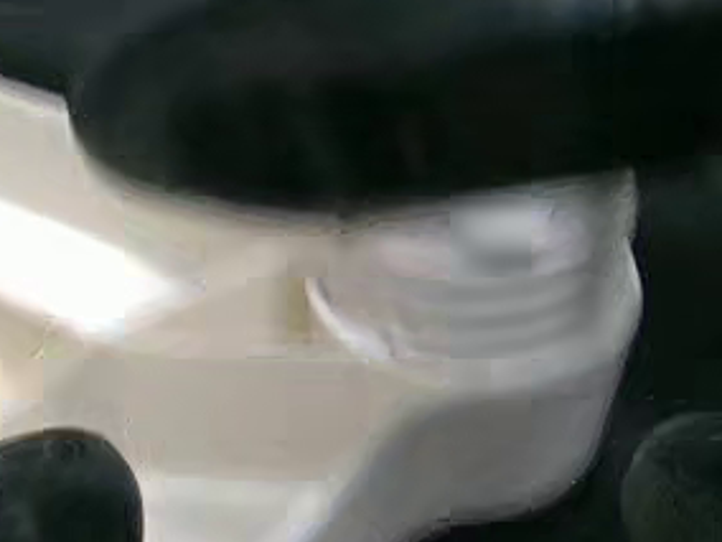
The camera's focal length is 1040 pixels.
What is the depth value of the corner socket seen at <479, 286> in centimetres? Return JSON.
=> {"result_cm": 13.8}
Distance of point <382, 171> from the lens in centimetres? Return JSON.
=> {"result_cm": 8.9}
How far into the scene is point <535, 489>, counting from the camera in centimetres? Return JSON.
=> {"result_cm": 16.2}
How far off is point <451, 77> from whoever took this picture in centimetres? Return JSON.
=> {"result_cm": 8.4}
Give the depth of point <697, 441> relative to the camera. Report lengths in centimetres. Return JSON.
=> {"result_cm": 9.2}
